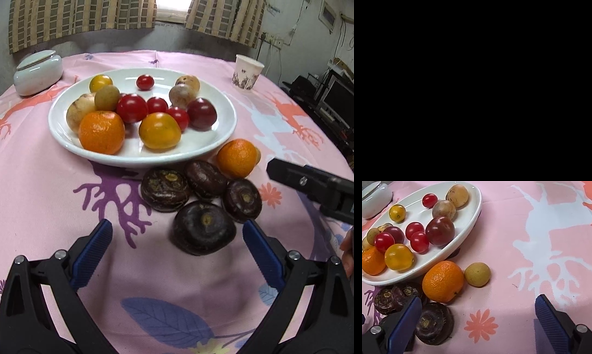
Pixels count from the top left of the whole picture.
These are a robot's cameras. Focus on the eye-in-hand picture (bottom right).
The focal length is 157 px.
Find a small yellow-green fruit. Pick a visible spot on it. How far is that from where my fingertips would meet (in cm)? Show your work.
Where the fingertips would meet: pixel (480, 297), depth ≈ 12.9 cm
Small yellow-green fruit: pixel (477, 274), depth ≈ 15.7 cm
Forward = object depth - fingertip depth = 15.7 - 12.9 = 2.8 cm
Right of the fingertips ≈ -0.3 cm
Down from the fingertips ≈ -1.6 cm
Total distance = √(forward² + right² + down²) = √(2.8² + (-0.3)² + (-1.6)²) = 3.2 cm
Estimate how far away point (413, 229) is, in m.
0.226
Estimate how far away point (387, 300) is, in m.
0.160
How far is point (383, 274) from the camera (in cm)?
21.1
